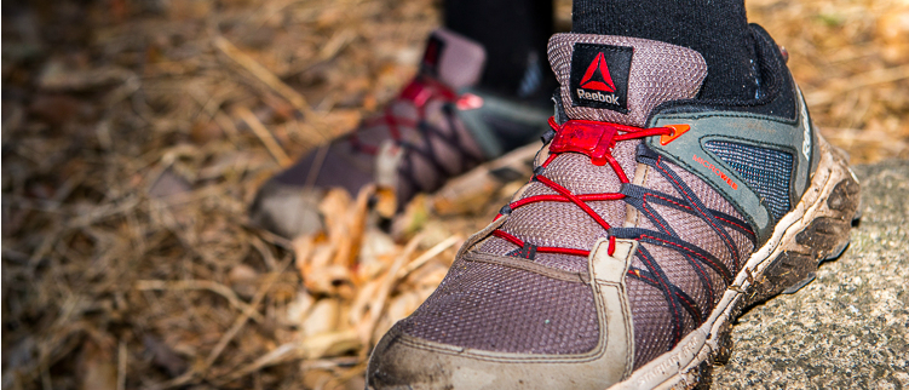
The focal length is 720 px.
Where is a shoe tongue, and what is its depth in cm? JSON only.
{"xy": [622, 75], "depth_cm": 33.1}
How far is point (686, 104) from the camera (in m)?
0.340
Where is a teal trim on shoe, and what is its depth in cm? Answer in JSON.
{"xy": [746, 135], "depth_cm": 34.8}
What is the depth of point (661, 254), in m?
0.326
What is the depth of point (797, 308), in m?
0.378
